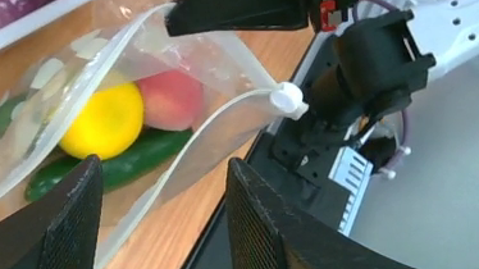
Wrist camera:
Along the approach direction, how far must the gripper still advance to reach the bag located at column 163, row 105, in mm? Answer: 190 mm from the fingertips.
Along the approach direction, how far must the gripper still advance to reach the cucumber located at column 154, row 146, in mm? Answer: 173 mm from the fingertips.
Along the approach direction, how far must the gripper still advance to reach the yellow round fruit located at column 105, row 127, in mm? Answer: 147 mm from the fingertips.
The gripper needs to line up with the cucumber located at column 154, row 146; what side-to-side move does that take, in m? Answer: 0.011 m left, roughly.
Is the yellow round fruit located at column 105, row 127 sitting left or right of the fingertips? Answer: left
